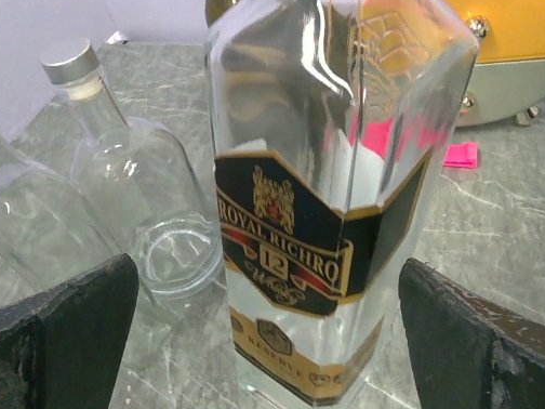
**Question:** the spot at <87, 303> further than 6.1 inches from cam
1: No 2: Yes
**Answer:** 1

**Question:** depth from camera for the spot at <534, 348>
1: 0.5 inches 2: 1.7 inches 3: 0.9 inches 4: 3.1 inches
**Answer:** 4

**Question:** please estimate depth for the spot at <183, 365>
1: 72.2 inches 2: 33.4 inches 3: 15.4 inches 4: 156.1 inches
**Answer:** 3

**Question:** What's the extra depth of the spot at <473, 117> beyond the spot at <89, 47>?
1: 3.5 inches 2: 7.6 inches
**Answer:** 2

